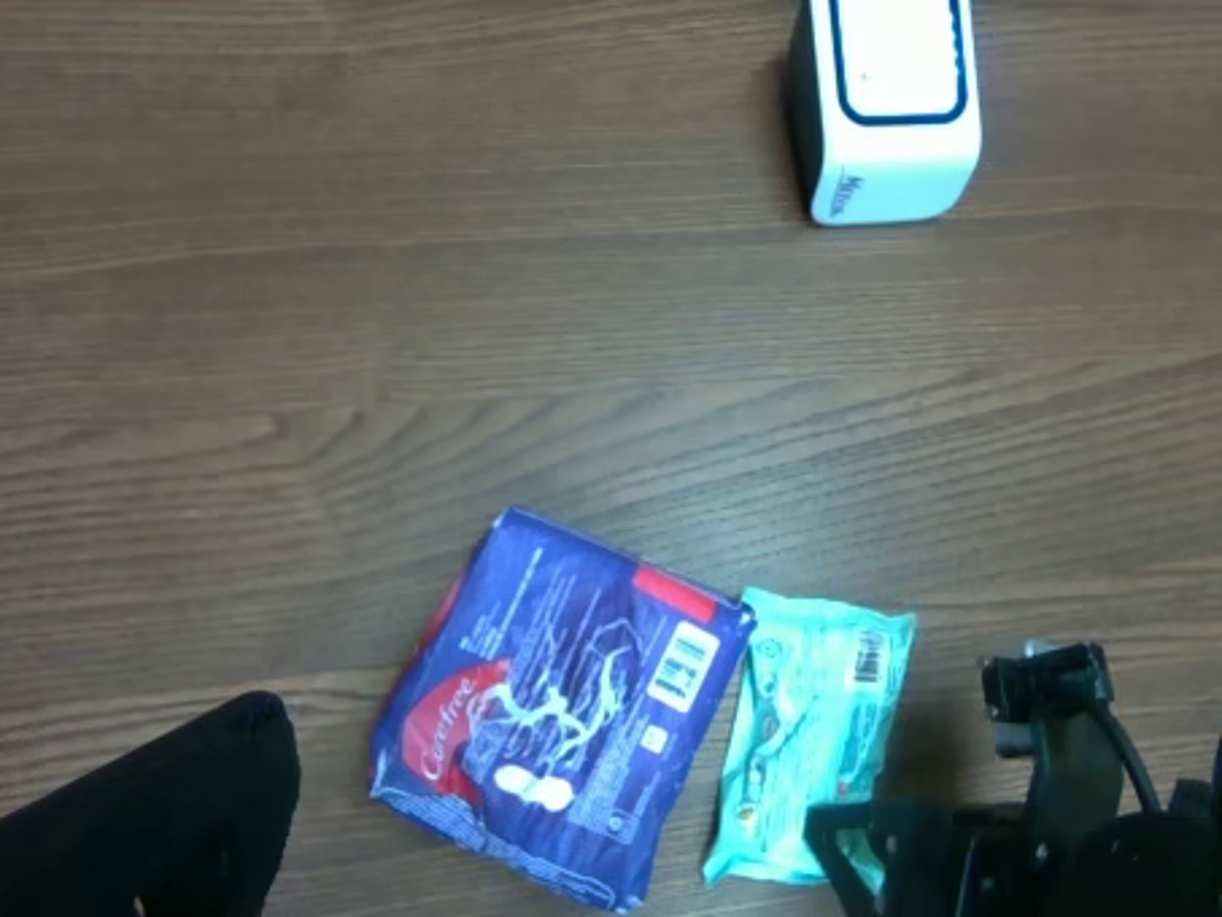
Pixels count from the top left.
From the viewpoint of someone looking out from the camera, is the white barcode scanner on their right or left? right
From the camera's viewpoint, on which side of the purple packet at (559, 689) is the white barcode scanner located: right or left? right
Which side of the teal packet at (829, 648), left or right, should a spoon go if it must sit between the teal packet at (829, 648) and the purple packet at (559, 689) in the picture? left
